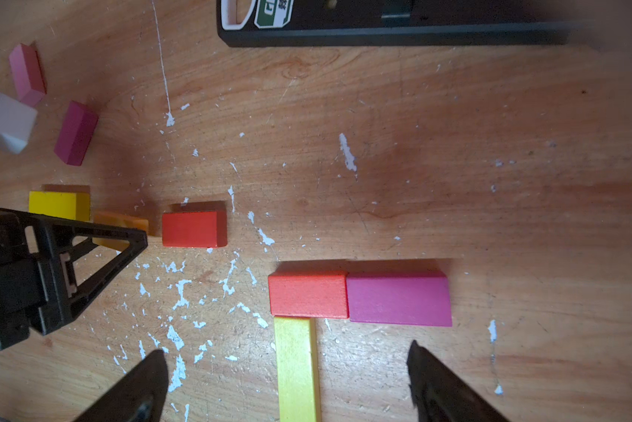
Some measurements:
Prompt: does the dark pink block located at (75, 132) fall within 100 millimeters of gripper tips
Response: no

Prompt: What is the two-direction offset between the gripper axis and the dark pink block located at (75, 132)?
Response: To center the dark pink block located at (75, 132) on the tool axis, the gripper moves 235 millimeters left and 44 millimeters up.

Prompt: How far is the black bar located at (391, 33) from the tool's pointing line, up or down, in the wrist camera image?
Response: In the gripper's frame, the black bar located at (391, 33) sits relative to its pointing line, up or down, at 116 millimeters up.

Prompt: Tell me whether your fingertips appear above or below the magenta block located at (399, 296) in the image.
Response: The fingertips appear below the magenta block located at (399, 296) in the image.

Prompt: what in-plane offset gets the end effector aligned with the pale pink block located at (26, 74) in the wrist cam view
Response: Depth aside, aligning with the pale pink block located at (26, 74) needs a move of 324 millimeters left and 99 millimeters up.

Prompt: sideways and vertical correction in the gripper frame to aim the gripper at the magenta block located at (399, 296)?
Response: The sideways and vertical offset from the gripper's axis to the magenta block located at (399, 296) is 70 millimeters right and 25 millimeters down.

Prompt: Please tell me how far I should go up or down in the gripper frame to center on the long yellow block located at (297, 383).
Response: In the wrist camera image, the vertical offset of the long yellow block located at (297, 383) from the gripper's pointing line is 96 millimeters down.

